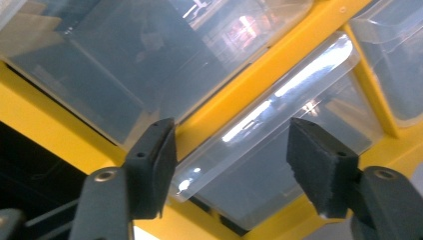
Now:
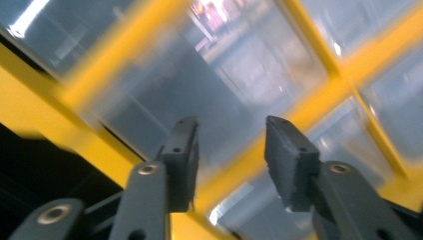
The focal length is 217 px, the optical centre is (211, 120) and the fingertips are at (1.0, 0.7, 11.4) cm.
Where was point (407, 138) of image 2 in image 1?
[404, 92]
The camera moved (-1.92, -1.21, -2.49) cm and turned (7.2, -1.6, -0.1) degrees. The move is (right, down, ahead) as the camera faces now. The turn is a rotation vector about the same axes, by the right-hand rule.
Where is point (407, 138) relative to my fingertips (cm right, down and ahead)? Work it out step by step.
Same point in image 1: (404, 92)
Lens distortion: small
Without the rotation = (404, 92) rotated by (-7.2, 1.6, 0.1) degrees = (413, 119)
Parallax in y = 119 - 138 = -19 px
Pixels from centre = 119 - 120 = -1 px
Depth = (focal length × move down - pixels from centre × move ahead) / parallax = (217 × (-1.21) - (-1) × (-2.49)) / (-19) = (-262.57 - 2.49) / (-19) = -265.06 / (-19) = 14.0 cm
Right of the camera ≈ 12.8 cm
Down from the camera ≈ 1.2 cm
Offset = (right, down, depth) - fingertips = (12.8, 1.2, 14.0) - (1.0, 0.7, 11.4) = (11.8, 0.5, 2.6) cm
Is that point where the fingertips would close? no
